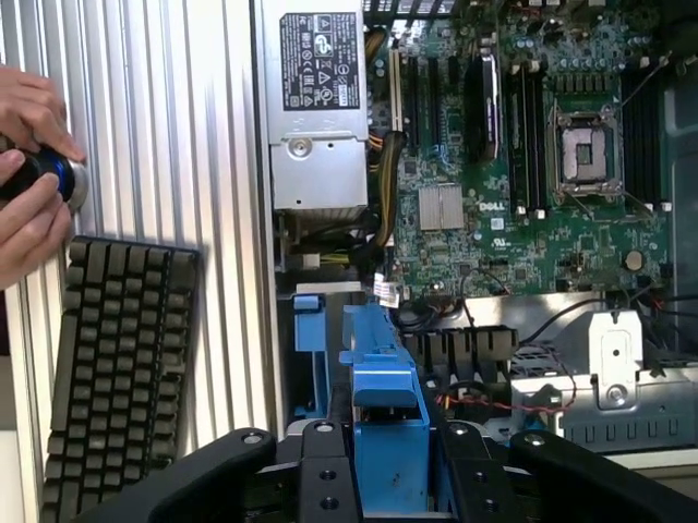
[INFO] which farther the surface at (334, 427) or the surface at (348, 246): The surface at (348, 246)
[INFO] shallower of the surface at (452, 361) and the surface at (236, 179): The surface at (452, 361)
[INFO] the surface at (341, 235) vs the surface at (555, 427) depth delta: 12.8 centimeters
[INFO] distance from camera to the surface at (63, 25): 43.9 centimeters
[INFO] the surface at (341, 235) to the surface at (555, 427) dist: 25.0 centimeters
